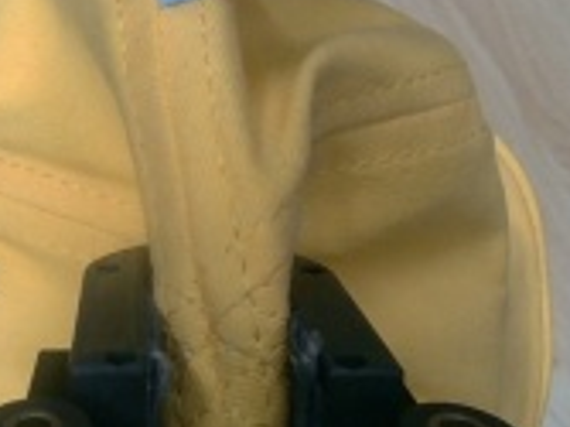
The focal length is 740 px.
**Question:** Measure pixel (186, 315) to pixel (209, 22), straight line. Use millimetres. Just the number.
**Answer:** 35

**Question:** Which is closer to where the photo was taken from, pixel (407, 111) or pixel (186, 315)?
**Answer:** pixel (186, 315)

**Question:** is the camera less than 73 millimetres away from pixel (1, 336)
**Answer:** No

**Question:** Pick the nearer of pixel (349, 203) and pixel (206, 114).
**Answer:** pixel (206, 114)

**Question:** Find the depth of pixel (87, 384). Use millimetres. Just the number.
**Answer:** 73

